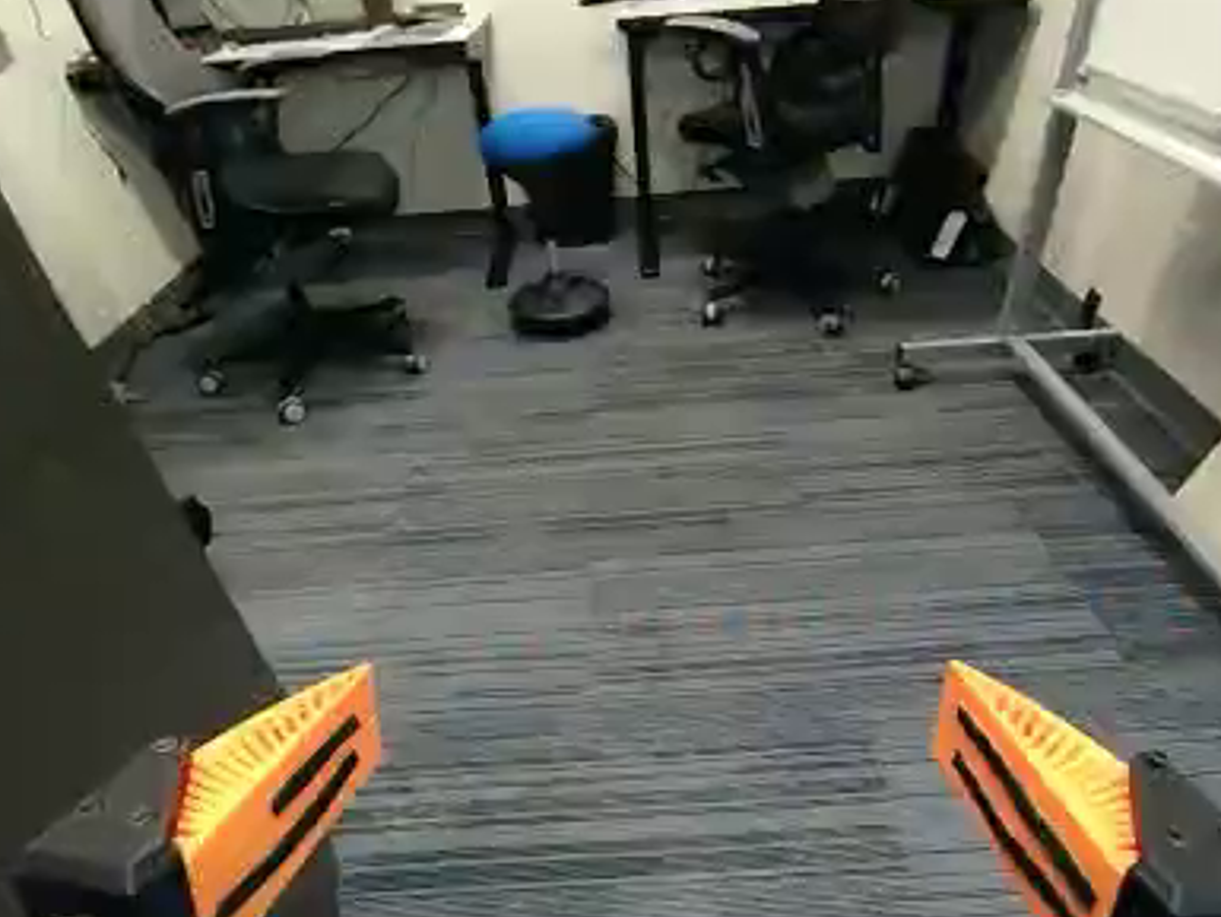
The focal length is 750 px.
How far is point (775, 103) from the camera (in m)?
1.91
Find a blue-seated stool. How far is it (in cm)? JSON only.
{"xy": [556, 150], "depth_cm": 195.4}
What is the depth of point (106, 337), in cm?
231.3
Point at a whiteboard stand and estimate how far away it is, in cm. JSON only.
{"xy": [1013, 341], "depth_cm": 184.3}
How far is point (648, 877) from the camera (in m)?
1.02
